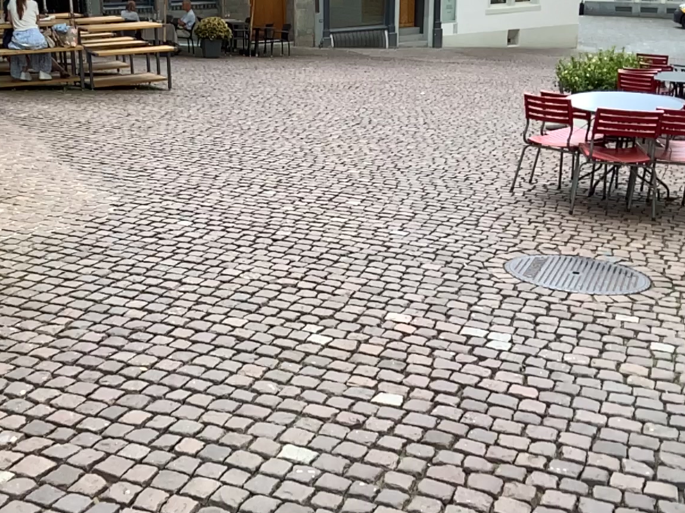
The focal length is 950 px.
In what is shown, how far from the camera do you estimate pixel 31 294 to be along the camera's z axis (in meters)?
4.22

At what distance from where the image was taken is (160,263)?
470cm

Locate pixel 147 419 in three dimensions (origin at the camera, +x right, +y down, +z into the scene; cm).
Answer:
(-65, 55, 313)

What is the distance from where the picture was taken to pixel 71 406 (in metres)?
3.20

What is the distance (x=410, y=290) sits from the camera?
15.3ft

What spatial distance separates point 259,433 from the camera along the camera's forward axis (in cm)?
309

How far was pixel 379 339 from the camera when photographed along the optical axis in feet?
13.1

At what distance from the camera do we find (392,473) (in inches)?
114

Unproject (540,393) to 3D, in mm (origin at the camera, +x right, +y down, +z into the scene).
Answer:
(719, 498, 3589)

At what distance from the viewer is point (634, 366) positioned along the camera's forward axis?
12.9ft

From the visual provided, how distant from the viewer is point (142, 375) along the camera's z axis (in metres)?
3.48
